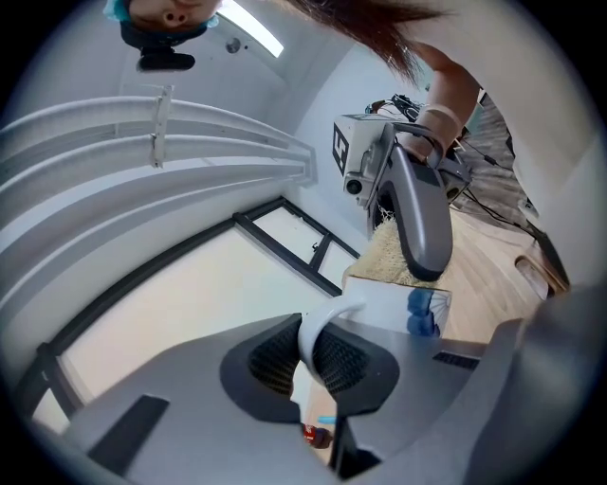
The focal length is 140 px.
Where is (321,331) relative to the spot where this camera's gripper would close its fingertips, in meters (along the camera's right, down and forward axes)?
(0.004, 0.001, -0.029)

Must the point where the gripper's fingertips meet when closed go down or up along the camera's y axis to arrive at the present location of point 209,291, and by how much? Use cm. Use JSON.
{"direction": "down", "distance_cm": 24.0}

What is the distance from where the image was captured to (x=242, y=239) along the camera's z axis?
122.8cm

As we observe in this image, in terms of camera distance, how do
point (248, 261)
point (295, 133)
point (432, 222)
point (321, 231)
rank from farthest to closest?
point (295, 133) > point (321, 231) > point (248, 261) > point (432, 222)

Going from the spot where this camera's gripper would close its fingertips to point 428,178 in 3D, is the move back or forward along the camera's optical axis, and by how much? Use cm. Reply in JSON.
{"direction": "back", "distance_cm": 3.5}

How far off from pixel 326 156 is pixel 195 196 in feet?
7.376

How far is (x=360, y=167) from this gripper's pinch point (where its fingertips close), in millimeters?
155

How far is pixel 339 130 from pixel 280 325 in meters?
0.200

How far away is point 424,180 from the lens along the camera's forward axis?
0.243ft

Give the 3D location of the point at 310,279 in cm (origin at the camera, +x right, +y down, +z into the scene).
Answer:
(7.1, 30.8, 123.6)

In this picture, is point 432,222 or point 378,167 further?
point 378,167

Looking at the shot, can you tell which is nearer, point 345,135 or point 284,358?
point 284,358

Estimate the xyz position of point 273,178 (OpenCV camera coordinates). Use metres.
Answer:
(-0.346, -0.798, 1.607)

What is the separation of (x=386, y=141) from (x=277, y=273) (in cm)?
115.3

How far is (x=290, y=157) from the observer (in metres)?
1.933

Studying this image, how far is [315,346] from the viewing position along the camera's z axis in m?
0.083

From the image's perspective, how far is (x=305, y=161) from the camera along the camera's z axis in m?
2.425

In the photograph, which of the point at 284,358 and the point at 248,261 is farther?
the point at 248,261

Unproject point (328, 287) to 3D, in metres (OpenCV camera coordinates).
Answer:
(0.226, 0.369, 1.198)

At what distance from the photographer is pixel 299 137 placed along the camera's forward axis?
2.280m

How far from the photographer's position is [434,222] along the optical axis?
62 mm

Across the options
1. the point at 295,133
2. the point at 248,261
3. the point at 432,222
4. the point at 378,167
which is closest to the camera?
the point at 432,222

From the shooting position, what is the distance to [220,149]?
85.6 centimetres

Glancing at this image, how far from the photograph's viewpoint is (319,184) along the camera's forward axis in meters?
2.533

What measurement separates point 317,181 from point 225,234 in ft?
6.522

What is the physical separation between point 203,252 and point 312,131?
258.4cm

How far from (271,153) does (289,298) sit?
5.090 ft
